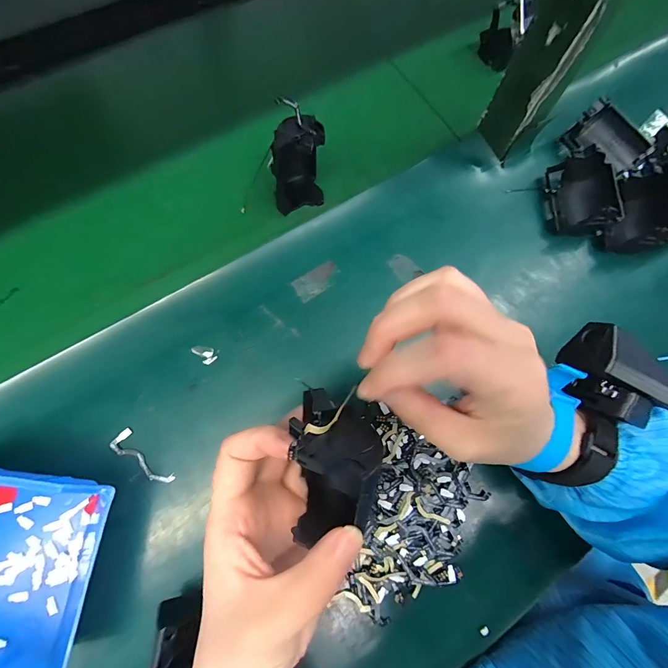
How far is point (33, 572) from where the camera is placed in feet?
0.721

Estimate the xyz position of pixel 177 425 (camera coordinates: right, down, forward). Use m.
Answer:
(-0.123, 0.073, 0.262)

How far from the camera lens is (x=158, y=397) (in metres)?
0.265

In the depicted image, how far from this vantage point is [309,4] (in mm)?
578

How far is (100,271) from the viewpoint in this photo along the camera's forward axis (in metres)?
0.303

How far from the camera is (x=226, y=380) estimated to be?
10.88 inches

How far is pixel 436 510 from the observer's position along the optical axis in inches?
10.12

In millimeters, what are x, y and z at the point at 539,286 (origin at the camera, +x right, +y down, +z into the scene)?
(192, -42, 332)

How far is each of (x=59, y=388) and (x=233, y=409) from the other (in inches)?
4.94

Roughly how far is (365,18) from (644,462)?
66.4 cm

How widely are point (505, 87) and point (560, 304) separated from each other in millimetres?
199

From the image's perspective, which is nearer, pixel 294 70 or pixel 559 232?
pixel 559 232

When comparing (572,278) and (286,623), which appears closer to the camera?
(286,623)

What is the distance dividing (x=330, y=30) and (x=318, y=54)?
0.118 ft

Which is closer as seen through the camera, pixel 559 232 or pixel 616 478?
pixel 616 478

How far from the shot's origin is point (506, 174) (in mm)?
364

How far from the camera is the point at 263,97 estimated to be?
2.240 ft

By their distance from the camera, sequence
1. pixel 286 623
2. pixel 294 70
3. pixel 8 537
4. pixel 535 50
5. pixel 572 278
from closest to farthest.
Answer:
pixel 286 623 < pixel 8 537 < pixel 535 50 < pixel 572 278 < pixel 294 70

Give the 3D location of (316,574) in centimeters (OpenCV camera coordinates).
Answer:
(-0.8, 10.6, 14.3)

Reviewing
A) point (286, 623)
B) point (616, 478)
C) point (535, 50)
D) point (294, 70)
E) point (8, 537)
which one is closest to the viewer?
point (286, 623)

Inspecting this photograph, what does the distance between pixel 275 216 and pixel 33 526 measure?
0.310 metres

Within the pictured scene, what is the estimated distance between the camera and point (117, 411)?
0.846 feet

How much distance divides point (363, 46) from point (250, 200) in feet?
1.403
